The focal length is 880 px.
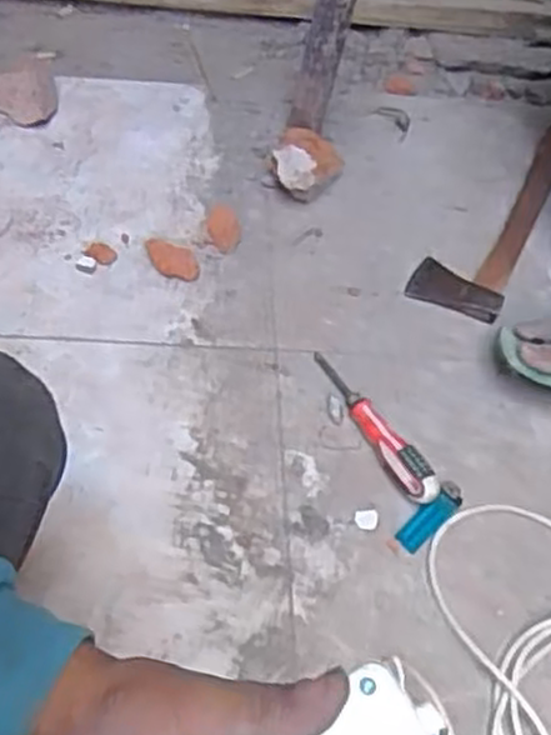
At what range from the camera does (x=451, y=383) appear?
0.943 meters

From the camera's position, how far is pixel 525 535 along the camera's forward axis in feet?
2.869

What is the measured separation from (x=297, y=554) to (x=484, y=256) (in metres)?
0.416

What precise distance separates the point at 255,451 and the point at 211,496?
0.209ft

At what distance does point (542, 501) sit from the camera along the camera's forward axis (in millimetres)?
894

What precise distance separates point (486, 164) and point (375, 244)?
0.201 metres

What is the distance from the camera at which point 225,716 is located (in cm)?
33.3

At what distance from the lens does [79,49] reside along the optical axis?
1.119m

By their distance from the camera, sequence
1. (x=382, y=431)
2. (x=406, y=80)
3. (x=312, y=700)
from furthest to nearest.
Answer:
1. (x=406, y=80)
2. (x=382, y=431)
3. (x=312, y=700)

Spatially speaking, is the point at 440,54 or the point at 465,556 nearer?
the point at 465,556

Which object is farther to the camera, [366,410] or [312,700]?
[366,410]

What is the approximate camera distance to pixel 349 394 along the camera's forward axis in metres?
0.913

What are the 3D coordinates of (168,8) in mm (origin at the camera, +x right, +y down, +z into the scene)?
(-144, -488, 1141)

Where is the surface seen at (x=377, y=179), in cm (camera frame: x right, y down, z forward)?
(12.4, -23.0, 107.3)

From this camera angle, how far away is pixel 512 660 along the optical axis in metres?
0.812

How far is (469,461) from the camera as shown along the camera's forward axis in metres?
0.898

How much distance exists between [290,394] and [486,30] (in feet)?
2.063

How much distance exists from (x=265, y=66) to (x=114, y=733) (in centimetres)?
96.9

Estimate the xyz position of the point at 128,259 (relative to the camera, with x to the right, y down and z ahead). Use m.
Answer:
(-0.163, -0.119, 0.954)

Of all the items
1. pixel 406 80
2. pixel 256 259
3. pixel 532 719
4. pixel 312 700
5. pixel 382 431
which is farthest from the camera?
pixel 406 80

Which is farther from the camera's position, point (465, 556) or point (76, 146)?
point (76, 146)

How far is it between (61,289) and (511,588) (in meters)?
0.525

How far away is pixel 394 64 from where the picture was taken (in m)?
1.174
